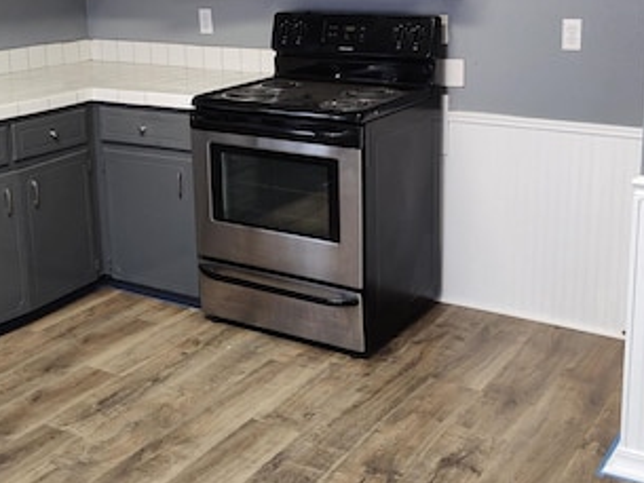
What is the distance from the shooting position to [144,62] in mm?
4614

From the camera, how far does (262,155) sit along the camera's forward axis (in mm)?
3535

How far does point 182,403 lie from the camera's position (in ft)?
10.7

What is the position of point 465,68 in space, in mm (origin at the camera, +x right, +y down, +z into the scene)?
(585, -705, 3700)

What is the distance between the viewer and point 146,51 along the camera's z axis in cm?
459

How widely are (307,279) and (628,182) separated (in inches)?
50.1

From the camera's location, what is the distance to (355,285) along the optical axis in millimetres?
3459

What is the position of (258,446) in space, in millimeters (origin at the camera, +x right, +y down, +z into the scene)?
(-201, 644, 3000)

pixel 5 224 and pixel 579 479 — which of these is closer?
pixel 579 479

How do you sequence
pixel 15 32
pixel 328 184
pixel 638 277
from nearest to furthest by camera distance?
pixel 638 277, pixel 328 184, pixel 15 32

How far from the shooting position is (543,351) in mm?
3592

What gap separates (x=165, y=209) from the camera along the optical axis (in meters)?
3.97

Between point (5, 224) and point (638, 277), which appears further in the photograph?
point (5, 224)

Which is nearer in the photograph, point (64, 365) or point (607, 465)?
point (607, 465)

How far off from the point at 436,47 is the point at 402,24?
174mm

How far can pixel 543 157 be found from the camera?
3.63 m

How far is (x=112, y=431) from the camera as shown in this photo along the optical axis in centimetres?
310

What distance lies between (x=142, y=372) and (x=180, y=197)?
0.79m

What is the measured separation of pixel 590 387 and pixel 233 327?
4.67 ft

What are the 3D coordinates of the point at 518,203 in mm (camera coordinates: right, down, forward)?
(795, -157, 3740)

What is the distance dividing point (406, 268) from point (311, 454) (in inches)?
40.1

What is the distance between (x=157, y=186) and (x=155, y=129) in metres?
0.25

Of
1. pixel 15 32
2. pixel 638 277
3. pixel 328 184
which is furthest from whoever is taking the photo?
pixel 15 32
